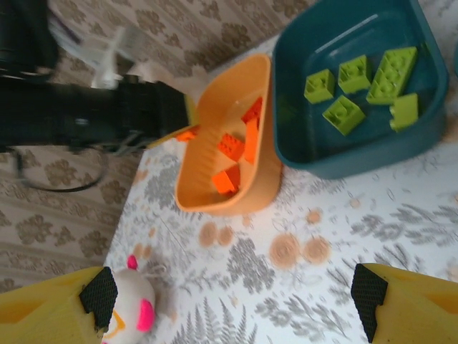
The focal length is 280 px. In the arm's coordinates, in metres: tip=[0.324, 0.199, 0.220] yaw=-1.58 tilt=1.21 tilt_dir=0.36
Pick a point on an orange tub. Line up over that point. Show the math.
Orange tub: at (215, 194)
Going straight down, the gripper lands at: (418, 328)
Error right in the picture ≈ -0.220 m
Error up in the picture ≈ 0.210 m
Picture right, in the arm's axes = (cos(yaw), sin(yaw)) = (cos(-1.58), sin(-1.58)) = (-0.009, -1.000)
Picture up, in the arm's axes = (-sin(yaw), cos(yaw)) = (1.000, -0.009)
Move = error right × picture right + error up × picture up = -0.220 × (-0.009, -1.000) + 0.210 × (1.000, -0.009) = (0.212, 0.218) m
New position = tip + move = (0.324, 0.199) + (0.212, 0.218) = (0.536, 0.417) m
Distance to move = √(0.212² + 0.218²) = 0.304 m
Lined up before the move (within 0.02 m)? 0.304 ≥ 0.02, so no
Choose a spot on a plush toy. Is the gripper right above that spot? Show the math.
Plush toy: at (132, 302)
Going straight down, the gripper lands at: (418, 328)
Error right in the picture ≈ -0.341 m
Error up in the picture ≈ 0.059 m
Picture right, in the arm's axes = (cos(yaw), sin(yaw)) = (cos(-1.58), sin(-1.58)) = (-0.009, -1.000)
Picture up, in the arm's axes = (-sin(yaw), cos(yaw)) = (1.000, -0.009)
Move = error right × picture right + error up × picture up = -0.341 × (-0.009, -1.000) + 0.059 × (1.000, -0.009) = (0.062, 0.340) m
New position = tip + move = (0.324, 0.199) + (0.062, 0.340) = (0.386, 0.539) m
Distance to move = √(0.062² + 0.340²) = 0.346 m
Lined up (within 0.02 m)? 0.346 ≥ 0.02, so no
